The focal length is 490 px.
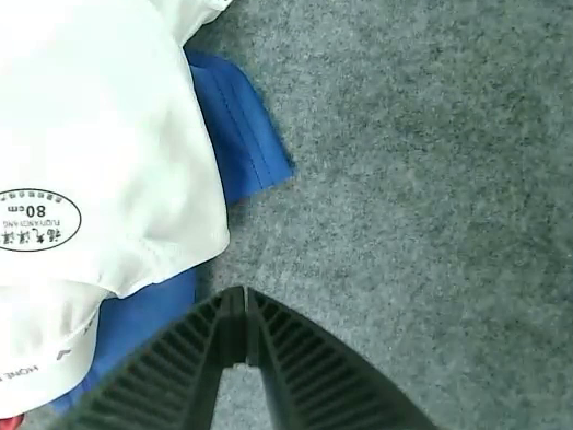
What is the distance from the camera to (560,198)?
0.815 feet

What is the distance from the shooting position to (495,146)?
0.801 feet

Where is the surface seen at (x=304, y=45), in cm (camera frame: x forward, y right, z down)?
(23.5, 0.8, -8.0)

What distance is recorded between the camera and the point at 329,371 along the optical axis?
9.7 cm

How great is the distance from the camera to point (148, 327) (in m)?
0.213

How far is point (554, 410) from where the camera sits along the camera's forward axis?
0.864 feet

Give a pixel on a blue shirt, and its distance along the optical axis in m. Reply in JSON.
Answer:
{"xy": [243, 139], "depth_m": 0.231}

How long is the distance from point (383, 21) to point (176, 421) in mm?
207

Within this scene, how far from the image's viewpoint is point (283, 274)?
0.249 m

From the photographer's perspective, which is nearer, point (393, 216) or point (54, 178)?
point (54, 178)

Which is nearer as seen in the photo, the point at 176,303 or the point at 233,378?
the point at 176,303

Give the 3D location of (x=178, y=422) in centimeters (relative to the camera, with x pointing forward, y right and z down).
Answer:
(8.3, -1.8, 3.5)

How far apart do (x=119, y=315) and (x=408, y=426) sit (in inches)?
6.08

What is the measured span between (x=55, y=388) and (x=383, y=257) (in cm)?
15.8

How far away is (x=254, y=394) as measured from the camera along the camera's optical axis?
257mm

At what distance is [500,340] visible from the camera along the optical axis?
25.8cm

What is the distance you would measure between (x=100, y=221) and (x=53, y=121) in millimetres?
37

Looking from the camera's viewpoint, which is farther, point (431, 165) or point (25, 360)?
point (431, 165)
